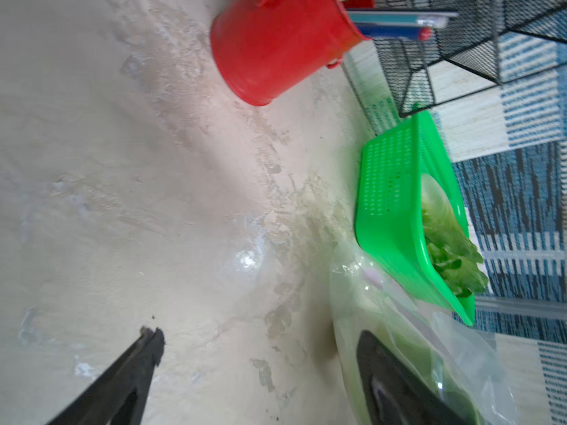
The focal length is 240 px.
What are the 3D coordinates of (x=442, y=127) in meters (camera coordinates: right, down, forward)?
(0.305, -0.156, 0.493)

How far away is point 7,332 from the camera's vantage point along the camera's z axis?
101 mm

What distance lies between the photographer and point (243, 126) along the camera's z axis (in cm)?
22.9

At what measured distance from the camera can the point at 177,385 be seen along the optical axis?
158mm

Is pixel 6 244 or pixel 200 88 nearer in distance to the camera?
pixel 6 244

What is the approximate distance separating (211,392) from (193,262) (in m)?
0.09

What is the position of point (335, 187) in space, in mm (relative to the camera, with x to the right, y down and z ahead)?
(71, -34, 350)

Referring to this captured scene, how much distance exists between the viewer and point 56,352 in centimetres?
11.4

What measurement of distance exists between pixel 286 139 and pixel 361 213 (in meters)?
0.17

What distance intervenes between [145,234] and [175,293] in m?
0.04

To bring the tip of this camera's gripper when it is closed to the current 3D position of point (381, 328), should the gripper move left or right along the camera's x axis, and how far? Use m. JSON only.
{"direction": "right", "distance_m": 0.094}

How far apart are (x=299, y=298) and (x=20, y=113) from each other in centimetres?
25.7

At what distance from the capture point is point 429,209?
0.44 metres

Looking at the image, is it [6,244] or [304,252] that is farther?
[304,252]

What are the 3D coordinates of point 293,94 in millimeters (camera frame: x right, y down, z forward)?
(11, -138, 297)

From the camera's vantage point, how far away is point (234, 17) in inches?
7.43

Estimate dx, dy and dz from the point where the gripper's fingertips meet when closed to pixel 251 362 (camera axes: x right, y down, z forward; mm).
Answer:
(-19, 74, 112)

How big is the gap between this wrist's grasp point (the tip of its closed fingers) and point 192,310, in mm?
97

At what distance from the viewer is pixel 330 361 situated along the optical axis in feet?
0.97

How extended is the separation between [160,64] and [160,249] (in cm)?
13.1

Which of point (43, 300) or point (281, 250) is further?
point (281, 250)

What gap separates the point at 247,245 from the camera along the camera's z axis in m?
0.22

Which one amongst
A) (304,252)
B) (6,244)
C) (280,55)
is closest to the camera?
(6,244)

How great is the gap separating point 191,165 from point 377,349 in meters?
0.16

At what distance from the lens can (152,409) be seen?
0.475ft

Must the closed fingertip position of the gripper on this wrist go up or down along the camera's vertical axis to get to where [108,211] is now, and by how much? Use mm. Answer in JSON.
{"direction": "up", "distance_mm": 48}

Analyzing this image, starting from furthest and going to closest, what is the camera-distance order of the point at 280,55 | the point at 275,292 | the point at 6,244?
the point at 275,292, the point at 280,55, the point at 6,244
